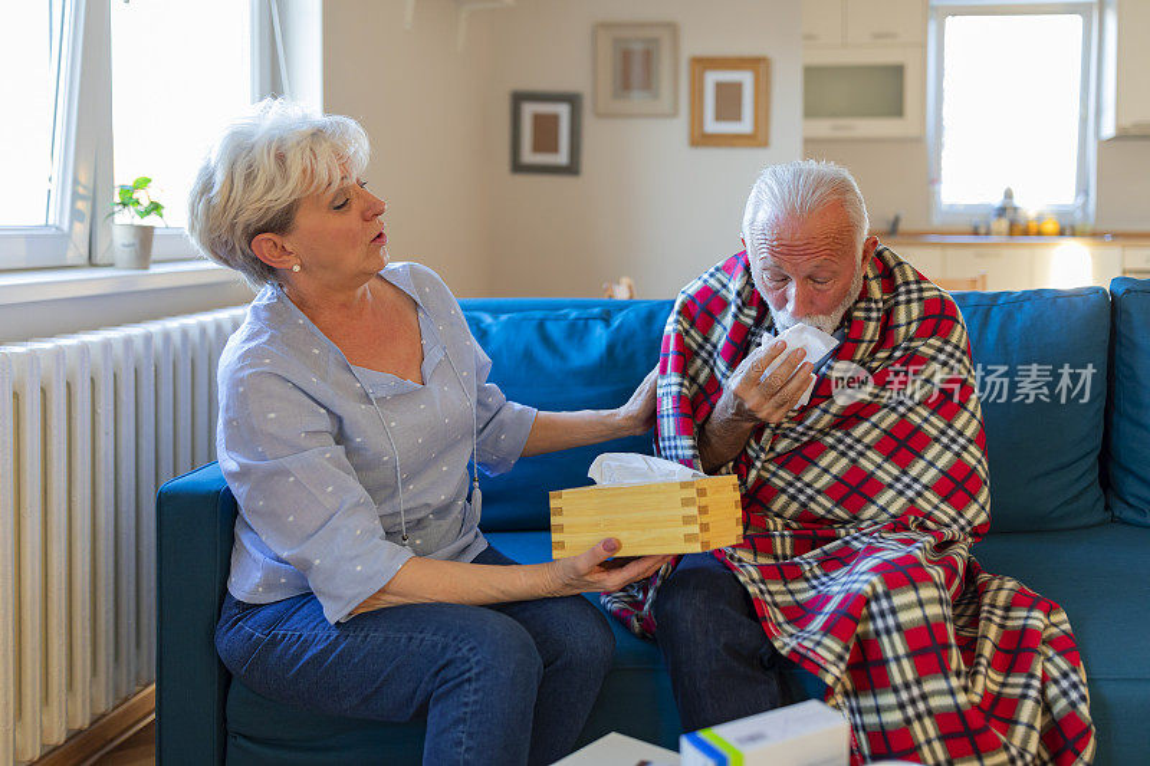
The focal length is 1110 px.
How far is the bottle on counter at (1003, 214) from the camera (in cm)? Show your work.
Endpoints: (1008, 186), (1008, 235)
Real size ≈ 28.9 cm
Size in pixels = 235 - 186 = 49 px
Distance from the camera = focal length * real size / size in pixels = 1110 * 28.9 / 49 = 654.7 cm
